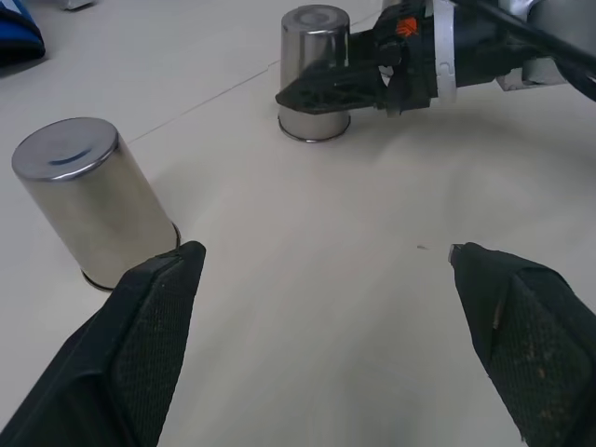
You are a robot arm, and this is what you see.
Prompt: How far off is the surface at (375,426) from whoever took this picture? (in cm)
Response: Close to 14.3 cm.

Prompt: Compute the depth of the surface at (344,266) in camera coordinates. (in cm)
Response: 20.3 cm from the camera.

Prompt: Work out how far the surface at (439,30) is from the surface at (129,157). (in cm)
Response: They're about 17.6 cm apart.

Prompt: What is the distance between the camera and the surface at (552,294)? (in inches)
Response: Close to 2.6 in.

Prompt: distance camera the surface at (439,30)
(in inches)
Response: It's 7.8 in away.

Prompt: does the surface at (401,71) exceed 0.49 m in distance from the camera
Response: no

